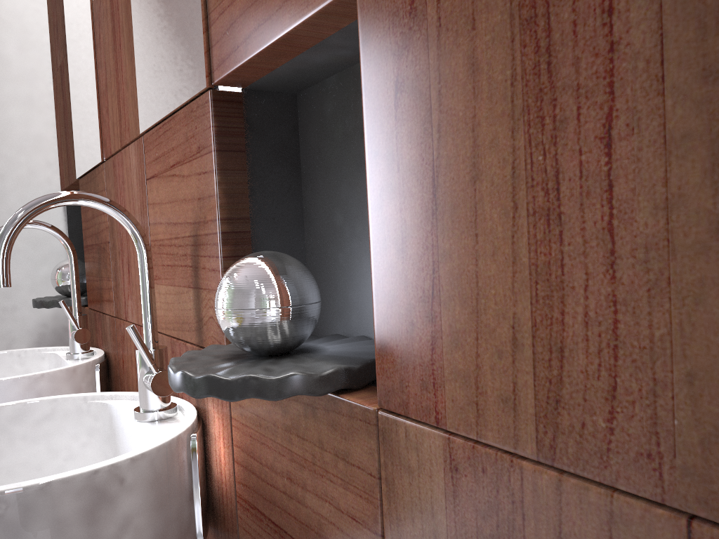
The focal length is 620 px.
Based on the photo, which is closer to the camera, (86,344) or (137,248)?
(137,248)

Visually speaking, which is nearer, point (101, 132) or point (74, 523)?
point (74, 523)

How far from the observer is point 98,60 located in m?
1.23

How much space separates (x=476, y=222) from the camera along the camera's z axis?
37 cm

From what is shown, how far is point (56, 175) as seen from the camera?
1784mm

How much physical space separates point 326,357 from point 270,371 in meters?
0.06

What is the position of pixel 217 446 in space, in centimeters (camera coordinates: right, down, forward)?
(-18, 23, 79)

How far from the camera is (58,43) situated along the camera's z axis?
64.6 inches

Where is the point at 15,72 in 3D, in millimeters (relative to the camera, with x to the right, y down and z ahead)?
(-955, -546, 1726)

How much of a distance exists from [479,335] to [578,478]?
0.10m

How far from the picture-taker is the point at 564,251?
320mm

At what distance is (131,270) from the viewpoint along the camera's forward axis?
113 centimetres

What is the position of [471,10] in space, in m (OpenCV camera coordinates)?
(0.07, -0.15, 0.36)

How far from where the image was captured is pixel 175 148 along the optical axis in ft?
2.82

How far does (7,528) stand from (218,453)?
0.84ft

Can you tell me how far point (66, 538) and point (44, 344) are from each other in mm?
1312

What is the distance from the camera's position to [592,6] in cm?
30

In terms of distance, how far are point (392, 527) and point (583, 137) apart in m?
0.32

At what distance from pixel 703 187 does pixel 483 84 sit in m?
0.14

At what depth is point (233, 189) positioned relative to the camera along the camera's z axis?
748 mm

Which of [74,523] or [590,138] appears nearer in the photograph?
[590,138]

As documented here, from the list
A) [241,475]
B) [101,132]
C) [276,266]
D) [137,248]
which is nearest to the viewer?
[276,266]

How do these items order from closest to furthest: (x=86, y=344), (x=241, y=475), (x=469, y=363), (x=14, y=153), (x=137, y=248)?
(x=469, y=363)
(x=241, y=475)
(x=137, y=248)
(x=86, y=344)
(x=14, y=153)
